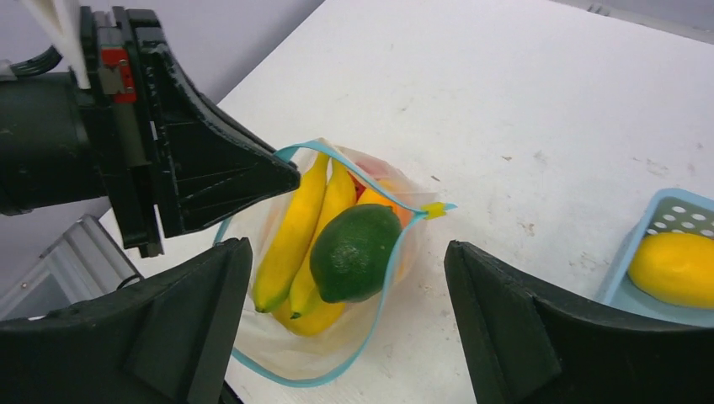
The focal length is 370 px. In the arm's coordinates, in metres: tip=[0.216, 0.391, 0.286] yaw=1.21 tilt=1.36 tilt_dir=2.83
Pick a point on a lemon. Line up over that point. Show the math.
Lemon: at (670, 271)
Going straight down, the gripper lands at: (413, 337)
Offset right in the picture ≈ 0.231 m
Offset up in the picture ≈ 0.039 m
Picture right, in the arm's axes = (cos(yaw), sin(yaw)) = (cos(1.21), sin(1.21)) = (0.353, 0.936)
Picture up, in the arm's axes = (-sin(yaw), cos(yaw)) = (-0.936, 0.353)
Move = offset right · picture right + offset up · picture up = 0.231 · (0.353, 0.936) + 0.039 · (-0.936, 0.353) = (0.045, 0.230) m
Target = tip + move = (0.216, 0.391) + (0.045, 0.230) = (0.261, 0.621) m
Distance to move = √(0.045² + 0.230²) = 0.234 m
Lined up before the move (within 0.02 m)? 0.234 ≥ 0.02, so no
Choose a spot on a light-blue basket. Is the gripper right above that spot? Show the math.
Light-blue basket: at (680, 210)
Going straight down, the gripper lands at: (413, 337)
Offset right in the picture ≈ 0.251 m
Offset up in the picture ≈ 0.089 m
Picture right, in the arm's axes = (cos(yaw), sin(yaw)) = (cos(1.21), sin(1.21)) = (0.353, 0.936)
Picture up, in the arm's axes = (-sin(yaw), cos(yaw)) = (-0.936, 0.353)
Move = offset right · picture right + offset up · picture up = 0.251 · (0.353, 0.936) + 0.089 · (-0.936, 0.353) = (0.005, 0.266) m
Target = tip + move = (0.216, 0.391) + (0.005, 0.266) = (0.221, 0.657) m
Distance to move = √(0.005² + 0.266²) = 0.266 m
Lined up (within 0.02 m)? 0.266 ≥ 0.02, so no
